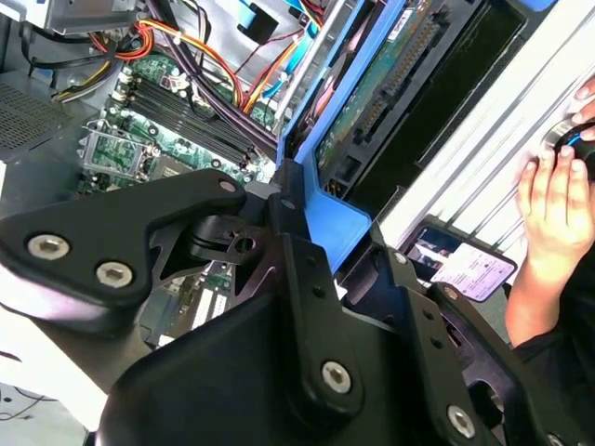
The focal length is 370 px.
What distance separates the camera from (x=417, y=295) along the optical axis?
0.101 meters

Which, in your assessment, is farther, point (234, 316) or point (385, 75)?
point (385, 75)

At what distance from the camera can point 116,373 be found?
6.2 cm

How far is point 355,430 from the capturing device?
0.209ft

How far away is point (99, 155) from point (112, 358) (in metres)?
0.407

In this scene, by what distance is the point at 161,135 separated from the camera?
1.308 feet

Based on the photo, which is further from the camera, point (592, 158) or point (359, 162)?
point (592, 158)

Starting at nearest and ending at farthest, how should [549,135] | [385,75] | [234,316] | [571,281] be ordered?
[234,316] < [385,75] < [549,135] < [571,281]

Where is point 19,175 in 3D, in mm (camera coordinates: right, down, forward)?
(-221, -36, 291)

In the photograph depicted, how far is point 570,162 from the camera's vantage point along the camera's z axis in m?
0.387

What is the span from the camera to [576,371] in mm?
525

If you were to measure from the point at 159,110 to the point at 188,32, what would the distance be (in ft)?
0.271

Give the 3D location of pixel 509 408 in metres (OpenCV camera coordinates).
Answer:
(0.052, 0.046, 0.088)

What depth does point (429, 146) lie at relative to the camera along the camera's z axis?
124 mm

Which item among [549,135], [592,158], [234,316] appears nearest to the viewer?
[234,316]

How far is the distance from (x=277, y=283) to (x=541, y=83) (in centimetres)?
43.7

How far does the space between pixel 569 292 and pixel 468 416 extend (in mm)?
593

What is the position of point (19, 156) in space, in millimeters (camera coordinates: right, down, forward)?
(-212, -49, 278)

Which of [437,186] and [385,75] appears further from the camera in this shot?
[437,186]

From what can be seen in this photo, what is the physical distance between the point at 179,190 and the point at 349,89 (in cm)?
8.3

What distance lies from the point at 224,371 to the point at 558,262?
534 millimetres

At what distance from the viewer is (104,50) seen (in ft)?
1.043

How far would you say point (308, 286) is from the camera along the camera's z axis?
0.082 m
